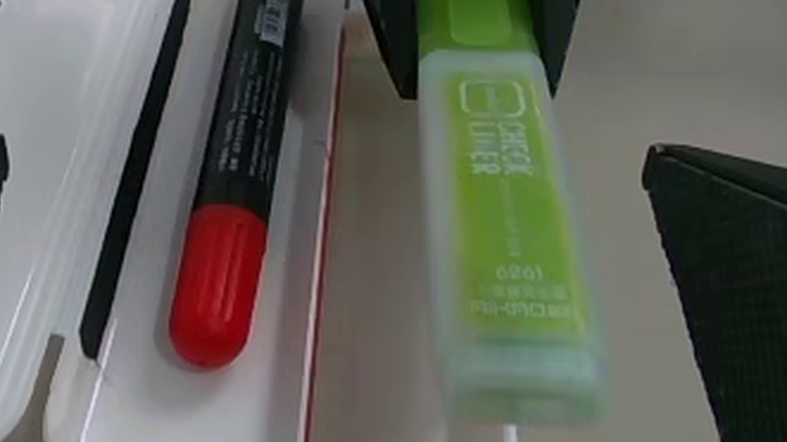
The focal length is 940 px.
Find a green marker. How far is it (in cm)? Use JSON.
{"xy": [510, 215], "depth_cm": 15.3}
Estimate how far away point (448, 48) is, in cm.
18.9
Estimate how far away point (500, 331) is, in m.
0.137
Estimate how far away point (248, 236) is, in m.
0.207
